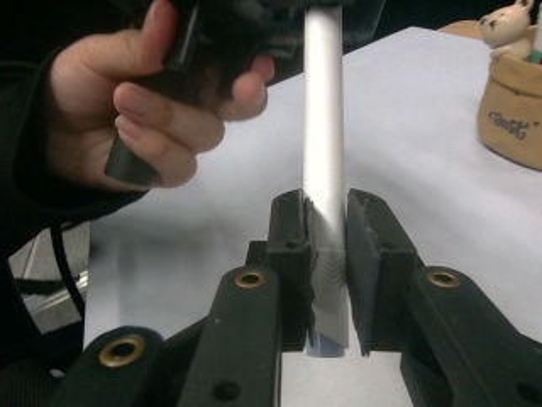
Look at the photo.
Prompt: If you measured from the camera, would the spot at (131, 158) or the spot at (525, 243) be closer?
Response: The spot at (131, 158) is nearer the lens.

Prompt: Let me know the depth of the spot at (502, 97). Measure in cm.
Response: It's 24.3 cm away.

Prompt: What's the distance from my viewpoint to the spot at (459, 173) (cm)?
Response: It's 27.1 cm away.

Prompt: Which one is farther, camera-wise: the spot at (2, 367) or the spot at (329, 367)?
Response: It's the spot at (2, 367).

